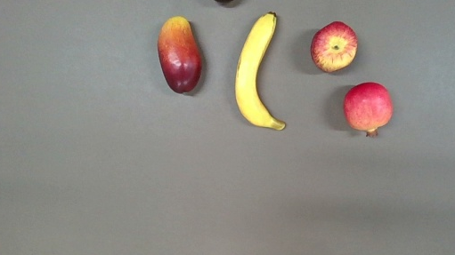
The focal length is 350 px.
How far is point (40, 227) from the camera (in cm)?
68.7
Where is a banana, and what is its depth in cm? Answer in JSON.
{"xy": [253, 108], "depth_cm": 58.0}
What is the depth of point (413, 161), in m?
0.613
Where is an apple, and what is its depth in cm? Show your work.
Position in the image: (334, 43)
Opposite edges: (312, 58), (356, 35)
Size in the image = sqrt((356 - 312)^2 + (58 - 35)^2) = 50 px
Real size ≈ 7.3 cm
Distance from the camera = focal length * real size / size in the image = 350 * 7.3 / 50 = 51.1 cm
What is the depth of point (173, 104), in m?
0.621
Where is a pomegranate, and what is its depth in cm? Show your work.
Position in the image: (367, 104)
Opposite edges: (351, 126), (384, 88)
Size in the image = sqrt((384 - 351)^2 + (126 - 88)^2) = 50 px
Real size ≈ 7.6 cm
Distance from the camera = focal length * real size / size in the image = 350 * 7.6 / 50 = 53.2 cm
